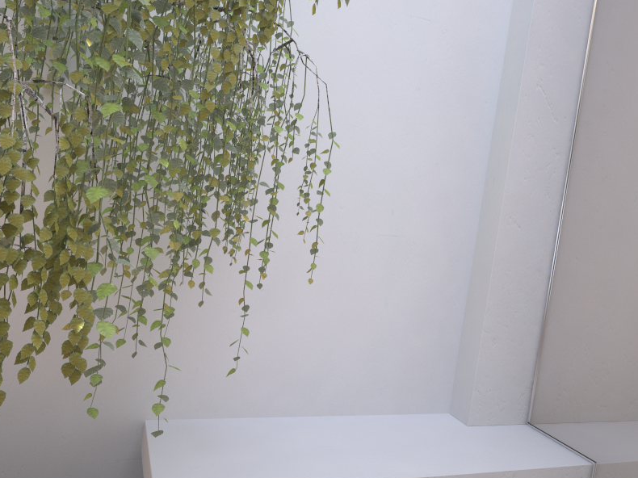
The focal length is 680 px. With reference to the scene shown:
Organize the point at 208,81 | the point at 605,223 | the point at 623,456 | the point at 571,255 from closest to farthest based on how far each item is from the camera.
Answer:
the point at 208,81 → the point at 623,456 → the point at 605,223 → the point at 571,255

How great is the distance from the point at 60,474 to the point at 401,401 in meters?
1.18

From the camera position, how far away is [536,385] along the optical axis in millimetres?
2788

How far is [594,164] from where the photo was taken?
102 inches

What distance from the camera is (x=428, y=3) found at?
9.10 ft

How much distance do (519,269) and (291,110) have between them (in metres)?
1.09

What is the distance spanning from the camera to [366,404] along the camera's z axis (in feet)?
9.31

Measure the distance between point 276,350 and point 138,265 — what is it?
1.83ft

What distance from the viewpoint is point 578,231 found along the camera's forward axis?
2637 millimetres

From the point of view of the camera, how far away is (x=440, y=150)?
2832 millimetres

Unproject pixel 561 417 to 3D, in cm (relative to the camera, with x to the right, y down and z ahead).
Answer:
(95, 72, 258)

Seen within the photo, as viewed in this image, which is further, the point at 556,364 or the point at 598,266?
the point at 556,364

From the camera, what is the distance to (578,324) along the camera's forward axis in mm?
2550

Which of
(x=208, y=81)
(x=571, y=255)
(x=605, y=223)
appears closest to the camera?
(x=208, y=81)

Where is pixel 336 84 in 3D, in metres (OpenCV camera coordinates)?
(0.06, -0.59, 2.71)

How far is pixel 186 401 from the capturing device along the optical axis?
8.77 feet

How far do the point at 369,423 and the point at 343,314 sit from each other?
44 centimetres

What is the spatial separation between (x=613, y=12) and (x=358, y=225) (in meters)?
1.34

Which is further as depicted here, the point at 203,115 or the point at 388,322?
the point at 388,322

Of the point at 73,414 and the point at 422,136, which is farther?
the point at 422,136

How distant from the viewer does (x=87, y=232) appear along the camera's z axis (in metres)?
1.26

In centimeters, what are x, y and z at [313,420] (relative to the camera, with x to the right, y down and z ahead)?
(-1, 70, 274)

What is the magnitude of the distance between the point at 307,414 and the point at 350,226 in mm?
752
